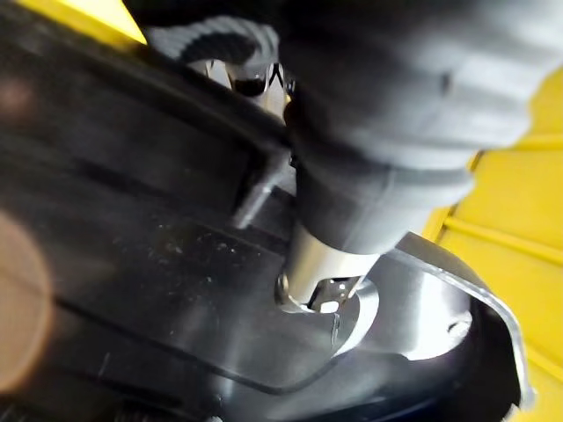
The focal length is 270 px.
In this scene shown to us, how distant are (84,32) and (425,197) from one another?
112mm

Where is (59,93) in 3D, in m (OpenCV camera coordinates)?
(-0.083, -0.045, 0.096)

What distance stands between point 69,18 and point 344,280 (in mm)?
120

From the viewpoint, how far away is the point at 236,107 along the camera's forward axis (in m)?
0.095

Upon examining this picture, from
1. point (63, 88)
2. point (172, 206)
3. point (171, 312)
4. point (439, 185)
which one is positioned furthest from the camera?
point (171, 312)

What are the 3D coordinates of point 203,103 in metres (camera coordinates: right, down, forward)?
(-0.030, -0.040, 0.093)

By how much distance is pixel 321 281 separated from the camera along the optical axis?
91mm

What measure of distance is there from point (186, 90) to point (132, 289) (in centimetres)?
14.4

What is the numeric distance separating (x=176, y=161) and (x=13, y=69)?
6.0cm

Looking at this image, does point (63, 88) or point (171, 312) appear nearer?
point (63, 88)

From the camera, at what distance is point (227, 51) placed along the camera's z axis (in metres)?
0.094

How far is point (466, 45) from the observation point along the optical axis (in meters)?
0.044

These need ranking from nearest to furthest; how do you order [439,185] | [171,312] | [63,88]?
[439,185] → [63,88] → [171,312]

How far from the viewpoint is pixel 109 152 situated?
0.389ft

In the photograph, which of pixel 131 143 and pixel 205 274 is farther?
pixel 205 274

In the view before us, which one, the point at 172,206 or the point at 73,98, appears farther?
the point at 172,206

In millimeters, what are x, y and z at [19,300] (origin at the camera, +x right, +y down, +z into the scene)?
(-172, 52, 169)

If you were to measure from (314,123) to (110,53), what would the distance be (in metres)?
0.073

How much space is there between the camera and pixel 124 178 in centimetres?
12.9

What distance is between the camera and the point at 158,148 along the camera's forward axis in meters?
0.119

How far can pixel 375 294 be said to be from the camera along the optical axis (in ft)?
0.509

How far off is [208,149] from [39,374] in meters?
0.233

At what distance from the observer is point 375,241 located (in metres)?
0.077
